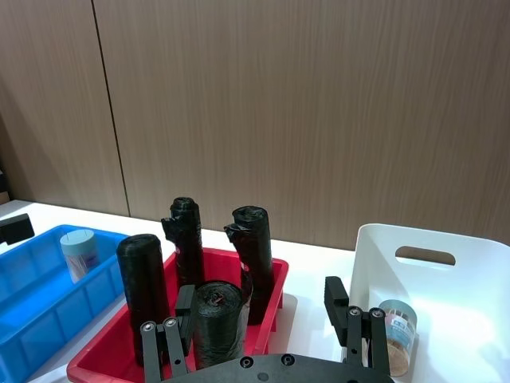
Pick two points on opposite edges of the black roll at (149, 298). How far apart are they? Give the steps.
Physical span ~ 4.2 cm
Edge pixels: (127, 301), (166, 296)
Apparent span = sqrt((166 - 127)**2 + (301 - 296)**2) = 39 px
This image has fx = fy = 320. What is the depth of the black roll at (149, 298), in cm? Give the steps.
Distance from the camera = focal length * physical span / apparent span = 320 * 4.2 / 39 = 34.5 cm
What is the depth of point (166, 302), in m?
0.358
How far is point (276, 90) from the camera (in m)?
0.552
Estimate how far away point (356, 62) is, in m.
0.498
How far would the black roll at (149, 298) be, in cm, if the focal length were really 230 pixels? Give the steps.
Distance from the camera = focal length * physical span / apparent span = 230 * 4.2 / 39 = 24.8 cm
